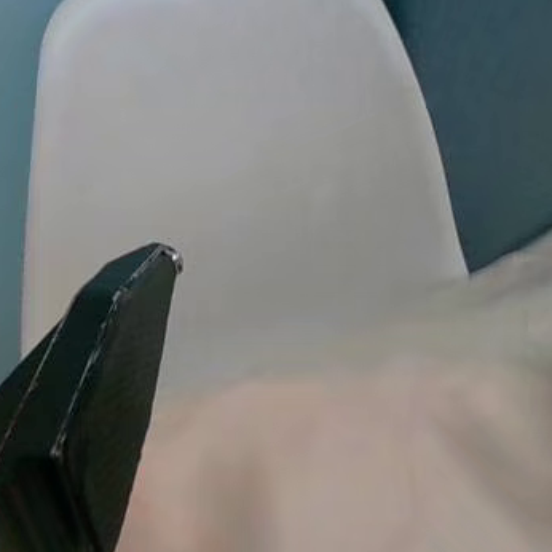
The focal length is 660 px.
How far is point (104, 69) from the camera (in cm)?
43.6
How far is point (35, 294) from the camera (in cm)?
43.3
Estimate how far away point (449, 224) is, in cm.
55.8
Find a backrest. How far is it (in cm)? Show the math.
Position in the image: (230, 104)
Endpoints: (30, 170), (430, 130)
Size in the image = sqrt((430 - 30)^2 + (170 - 130)^2) = 402 px
True size: about 29.6 cm
Distance from the camera = focal length * true size / size in the image = 660 * 29.6 / 402 = 48.6 cm
